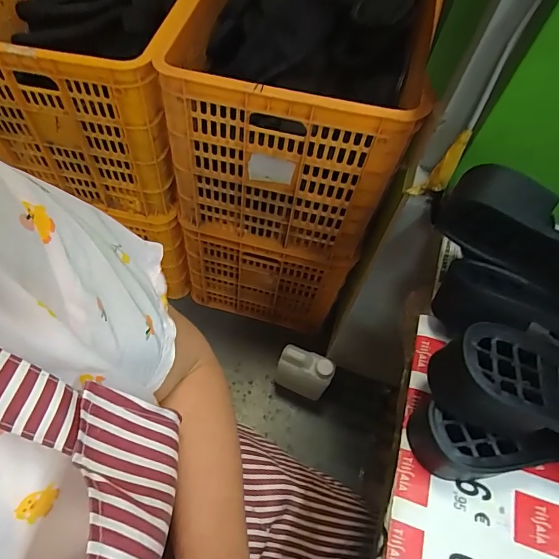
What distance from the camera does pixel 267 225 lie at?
0.903m

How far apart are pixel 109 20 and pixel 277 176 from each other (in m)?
0.480

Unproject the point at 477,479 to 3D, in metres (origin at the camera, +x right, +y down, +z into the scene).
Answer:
(0.158, 0.164, 0.361)

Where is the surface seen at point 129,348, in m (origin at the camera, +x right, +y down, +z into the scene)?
(-0.093, 0.043, 0.246)

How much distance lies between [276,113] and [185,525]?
1.902 ft

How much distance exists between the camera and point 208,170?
0.803m

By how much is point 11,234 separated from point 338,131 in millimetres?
562

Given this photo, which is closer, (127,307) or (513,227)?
(127,307)

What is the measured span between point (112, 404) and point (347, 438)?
1.006m

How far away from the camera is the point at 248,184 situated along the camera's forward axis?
81.4 centimetres

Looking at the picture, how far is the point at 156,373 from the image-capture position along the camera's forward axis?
11.00 inches

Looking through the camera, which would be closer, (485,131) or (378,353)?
(485,131)

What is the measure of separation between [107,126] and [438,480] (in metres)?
0.758

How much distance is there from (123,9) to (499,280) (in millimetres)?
860

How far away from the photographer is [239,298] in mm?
1207

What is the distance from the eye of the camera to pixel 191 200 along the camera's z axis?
2.944ft

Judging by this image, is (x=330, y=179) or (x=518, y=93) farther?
(x=330, y=179)

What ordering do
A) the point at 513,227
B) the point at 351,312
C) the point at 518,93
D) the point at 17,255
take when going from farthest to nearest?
the point at 351,312 → the point at 518,93 → the point at 513,227 → the point at 17,255

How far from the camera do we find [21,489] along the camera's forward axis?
182mm

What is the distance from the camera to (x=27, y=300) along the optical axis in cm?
17.5

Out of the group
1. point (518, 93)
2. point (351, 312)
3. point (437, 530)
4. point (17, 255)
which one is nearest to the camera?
point (17, 255)

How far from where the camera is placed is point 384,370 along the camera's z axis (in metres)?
1.007

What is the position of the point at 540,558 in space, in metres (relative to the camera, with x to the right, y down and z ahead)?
(0.193, 0.211, 0.339)
